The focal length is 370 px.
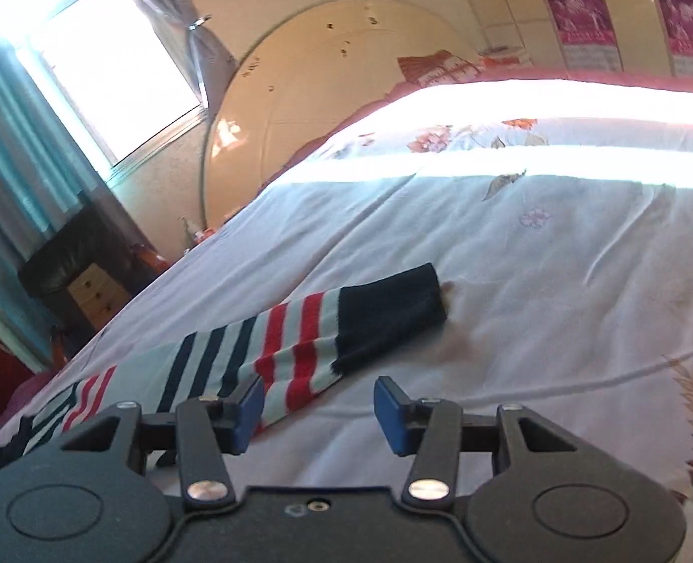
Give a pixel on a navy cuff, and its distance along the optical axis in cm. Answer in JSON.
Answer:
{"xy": [390, 313], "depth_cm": 24.2}

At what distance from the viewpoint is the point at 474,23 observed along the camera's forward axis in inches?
79.53

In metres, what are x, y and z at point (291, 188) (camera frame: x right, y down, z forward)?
(-0.075, -0.127, 0.500)

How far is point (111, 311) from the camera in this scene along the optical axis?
1209 millimetres

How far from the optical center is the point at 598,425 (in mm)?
133

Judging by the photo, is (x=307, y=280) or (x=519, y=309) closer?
(x=519, y=309)

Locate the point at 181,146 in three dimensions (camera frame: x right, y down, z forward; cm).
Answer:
(-70.5, -59.5, 144.2)

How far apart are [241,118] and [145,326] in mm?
1371

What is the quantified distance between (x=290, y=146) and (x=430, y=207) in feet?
4.817

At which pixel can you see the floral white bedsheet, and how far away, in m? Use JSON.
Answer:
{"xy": [555, 264], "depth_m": 0.215}

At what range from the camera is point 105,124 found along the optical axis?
49.16 inches

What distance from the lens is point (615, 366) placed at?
149 millimetres

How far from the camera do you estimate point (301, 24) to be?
4.824ft

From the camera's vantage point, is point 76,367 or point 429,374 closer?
point 429,374

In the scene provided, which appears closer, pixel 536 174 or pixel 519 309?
pixel 519 309

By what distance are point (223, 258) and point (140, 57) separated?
4.750ft

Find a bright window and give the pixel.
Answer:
(92,58)

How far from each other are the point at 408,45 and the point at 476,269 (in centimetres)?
202.7

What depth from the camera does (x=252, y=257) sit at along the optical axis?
0.381 meters

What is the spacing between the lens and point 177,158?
1.447 metres
